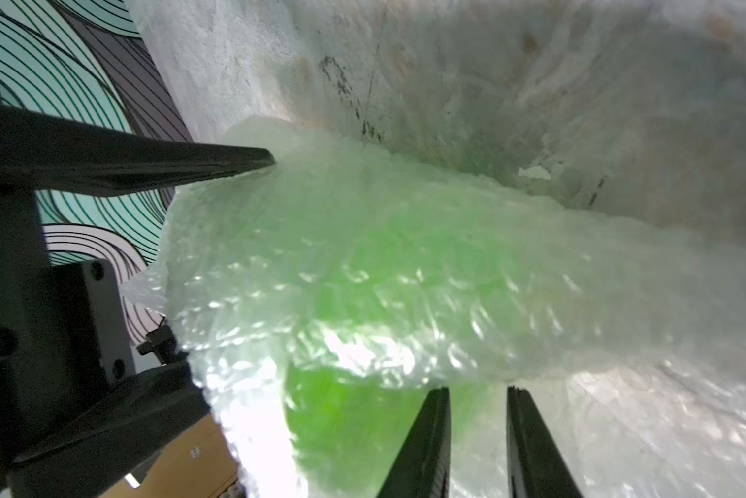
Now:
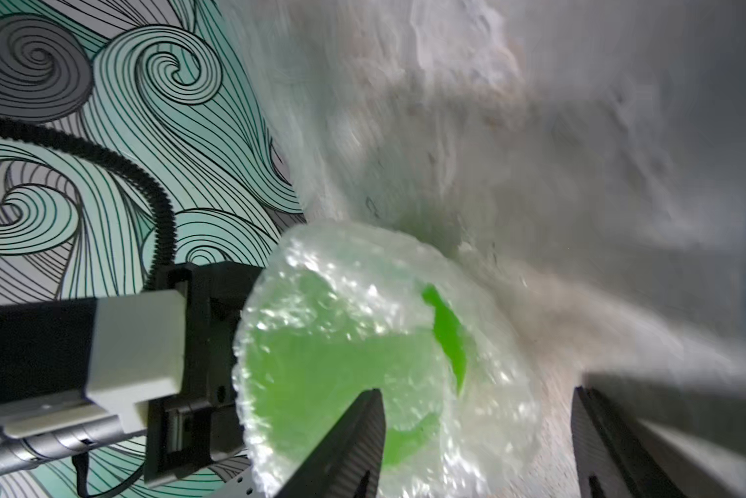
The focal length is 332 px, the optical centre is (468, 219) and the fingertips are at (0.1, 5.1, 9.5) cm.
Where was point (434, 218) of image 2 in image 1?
[486, 124]
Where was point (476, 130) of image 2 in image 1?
[670, 33]
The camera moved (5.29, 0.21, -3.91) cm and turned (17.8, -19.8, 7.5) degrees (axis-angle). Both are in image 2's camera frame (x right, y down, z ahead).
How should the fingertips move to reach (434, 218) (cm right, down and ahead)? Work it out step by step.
Match in image 1: (486, 124)
Lens distortion: small
Without the rotation = (486, 124) rotated by (-17.8, 19.8, -7.5) degrees = (599, 218)
Disparity in x = 599 − 434 = 165 px
Pixels from centre = 599 − 468 = 131 px
Depth = (focal length × move right − pixels from centre × move ahead) ÷ disparity = (332 × 5.29 − 131 × (-3.91)) ÷ 165 = (1756.28 − (-512.21)) ÷ 165 = 2268.49 ÷ 165 = 13.7 cm
Right of the camera = (x − centre x) × depth ÷ focal length = (434 − 468) × 13.7 ÷ 332 = -1.4 cm
Down from the camera = (y − centre y) × depth ÷ focal length = (218 − 219) × 13.7 ÷ 332 = 0.0 cm
From the fingertips = (right, down, depth) − fingertips = (-1.4, 0.0, 13.7) − (0.1, 5.1, 9.5) = (-1.5, -5.1, 4.2) cm
If I closed now, would that point be between the fingertips? no
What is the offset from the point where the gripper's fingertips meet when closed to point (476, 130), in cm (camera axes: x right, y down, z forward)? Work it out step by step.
Match in image 1: (670, 33)
Lens distortion: small
Without the rotation = (670, 33) rotated by (-17.8, 19.8, -7.5) degrees = (798, 83)
Disparity in x = 798 − 476 = 322 px
Pixels from centre = 798 − 468 = 330 px
Depth = (focal length × move right − pixels from centre × move ahead) ÷ disparity = (332 × 5.29 − 330 × (-3.91)) ÷ 322 = (1756.28 − (-1290.3)) ÷ 322 = 3046.58 ÷ 322 = 9.5 cm
Right of the camera ≈ 0.3 cm
Down from the camera ≈ -2.4 cm
From the fingertips = (right, down, depth) − fingertips = (0.3, -2.4, 9.5) − (0.1, 5.1, 9.5) = (0.2, -7.5, 0.0) cm
If I closed now, would that point be between the fingertips? no
